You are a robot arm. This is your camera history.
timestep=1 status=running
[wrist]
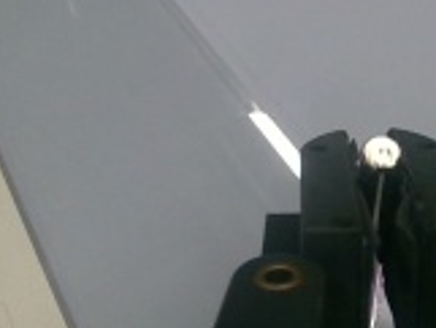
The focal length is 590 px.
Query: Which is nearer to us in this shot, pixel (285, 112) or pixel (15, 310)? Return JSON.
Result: {"result": "pixel (15, 310)"}
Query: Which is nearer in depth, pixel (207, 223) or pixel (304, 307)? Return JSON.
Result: {"result": "pixel (304, 307)"}
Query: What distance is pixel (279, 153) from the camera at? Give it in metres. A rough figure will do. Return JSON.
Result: {"result_m": 0.17}
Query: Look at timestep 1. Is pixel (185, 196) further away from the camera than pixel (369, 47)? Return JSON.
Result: {"result": false}
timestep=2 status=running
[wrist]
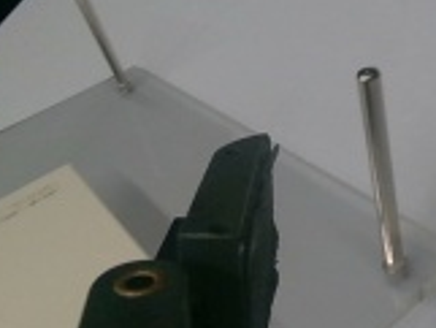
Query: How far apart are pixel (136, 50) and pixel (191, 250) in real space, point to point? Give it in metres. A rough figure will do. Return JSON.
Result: {"result_m": 0.32}
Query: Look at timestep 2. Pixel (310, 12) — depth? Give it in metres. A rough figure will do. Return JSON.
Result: {"result_m": 0.29}
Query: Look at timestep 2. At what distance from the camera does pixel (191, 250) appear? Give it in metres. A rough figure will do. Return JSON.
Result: {"result_m": 0.07}
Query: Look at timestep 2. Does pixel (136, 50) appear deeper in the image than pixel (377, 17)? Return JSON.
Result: {"result": true}
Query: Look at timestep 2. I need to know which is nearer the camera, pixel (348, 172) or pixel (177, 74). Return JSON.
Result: {"result": "pixel (348, 172)"}
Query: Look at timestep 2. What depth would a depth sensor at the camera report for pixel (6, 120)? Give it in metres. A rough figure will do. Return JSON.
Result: {"result_m": 0.43}
